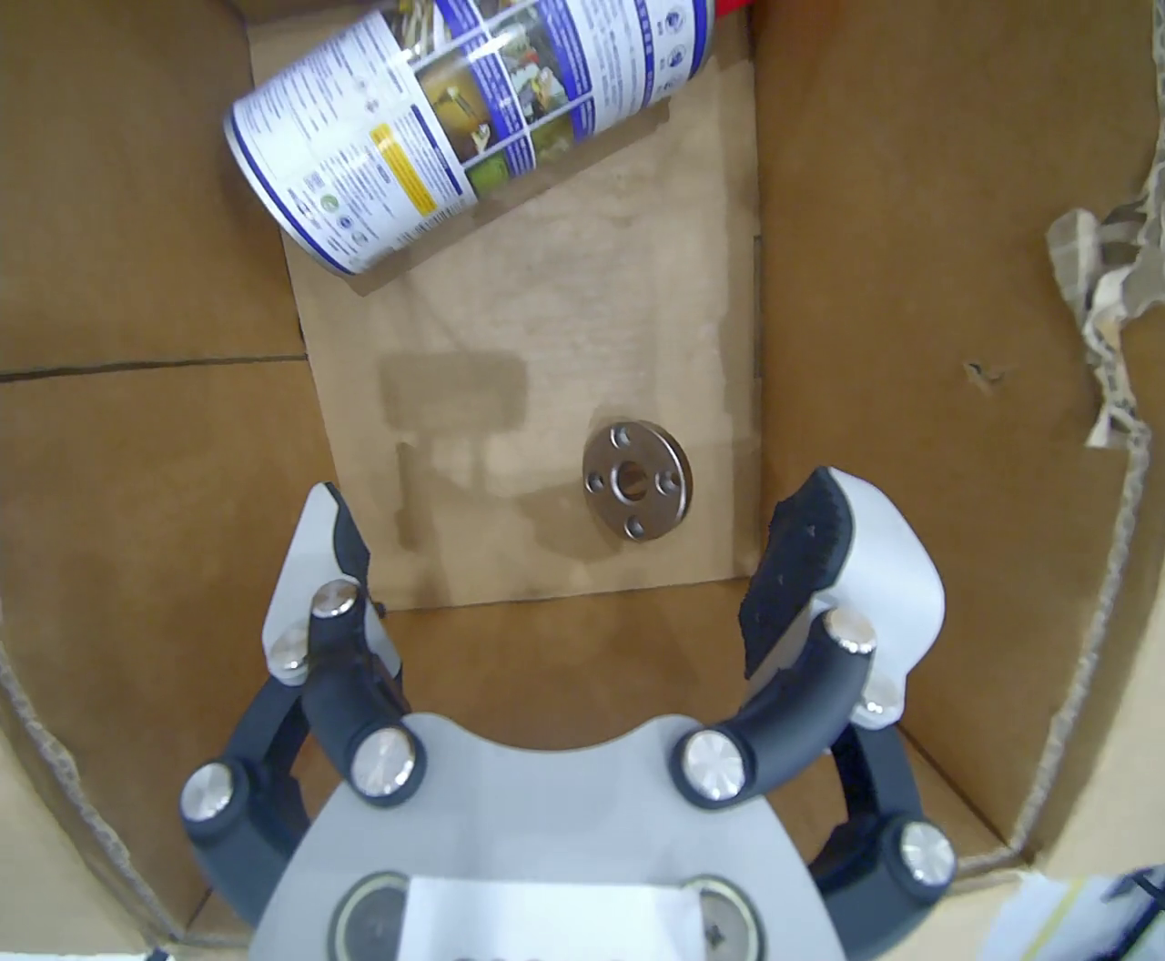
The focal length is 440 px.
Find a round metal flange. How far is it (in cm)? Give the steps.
Location: (637, 475)
Opposite edges: (637, 420), (637, 541)
Apparent size = 541 - 420 = 121 px
True size ≈ 5.8 cm
Depth = focal length · true size / apparent size = 440 · 5.8 / 121 = 21.1 cm
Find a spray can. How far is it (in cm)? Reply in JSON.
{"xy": [422, 108], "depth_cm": 12.9}
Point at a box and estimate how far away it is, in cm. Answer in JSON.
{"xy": [896, 335], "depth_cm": 11.9}
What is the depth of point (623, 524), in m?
0.21
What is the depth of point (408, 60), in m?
0.12
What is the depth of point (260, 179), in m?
0.13
